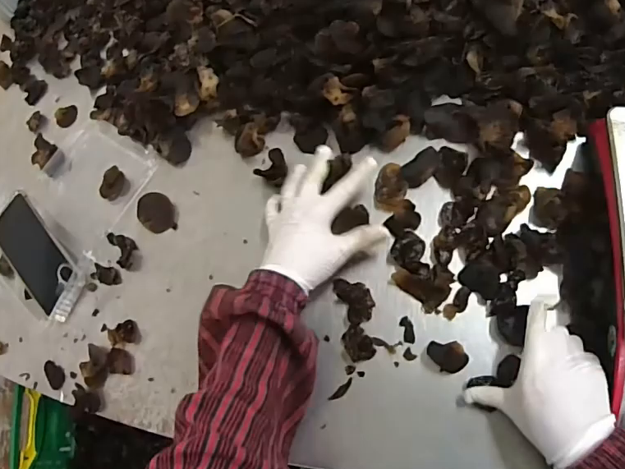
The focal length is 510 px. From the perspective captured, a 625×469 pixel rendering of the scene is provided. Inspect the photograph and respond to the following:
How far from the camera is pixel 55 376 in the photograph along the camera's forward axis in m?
0.57

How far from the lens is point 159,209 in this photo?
592 mm

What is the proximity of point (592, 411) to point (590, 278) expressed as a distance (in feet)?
0.48

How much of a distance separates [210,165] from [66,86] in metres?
0.37

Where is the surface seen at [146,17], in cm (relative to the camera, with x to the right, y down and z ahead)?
(-27.4, -32.2, 70.4)

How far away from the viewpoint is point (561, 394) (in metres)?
0.35

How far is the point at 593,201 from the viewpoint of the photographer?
1.482 ft

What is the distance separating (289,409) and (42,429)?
0.77 meters

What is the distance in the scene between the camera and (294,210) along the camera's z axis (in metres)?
0.49

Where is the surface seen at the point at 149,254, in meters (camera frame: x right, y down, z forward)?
(-0.199, 0.026, 0.590)

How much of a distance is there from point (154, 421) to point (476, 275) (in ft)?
1.26

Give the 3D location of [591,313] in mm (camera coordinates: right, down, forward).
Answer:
(264, 81, 429)

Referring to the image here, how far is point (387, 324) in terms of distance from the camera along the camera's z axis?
48.7 cm

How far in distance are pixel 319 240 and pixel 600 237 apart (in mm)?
277

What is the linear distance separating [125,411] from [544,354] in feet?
1.47

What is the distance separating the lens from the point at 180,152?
61.8 centimetres

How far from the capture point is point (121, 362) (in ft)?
1.76

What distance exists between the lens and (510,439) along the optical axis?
1.380 ft
